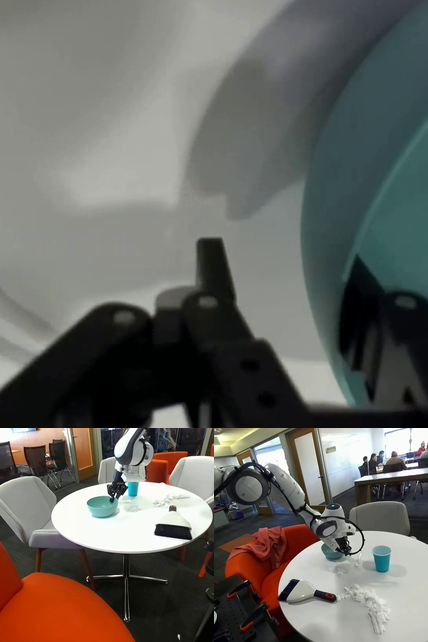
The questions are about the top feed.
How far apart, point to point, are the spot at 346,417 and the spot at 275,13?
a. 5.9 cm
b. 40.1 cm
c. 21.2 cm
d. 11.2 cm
d
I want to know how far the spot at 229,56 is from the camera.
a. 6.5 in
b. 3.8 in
a
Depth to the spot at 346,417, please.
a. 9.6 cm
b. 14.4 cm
a
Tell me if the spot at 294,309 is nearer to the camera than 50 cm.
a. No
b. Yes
b
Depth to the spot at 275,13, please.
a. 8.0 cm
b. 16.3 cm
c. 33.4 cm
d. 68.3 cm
b
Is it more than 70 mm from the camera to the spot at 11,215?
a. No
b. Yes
b
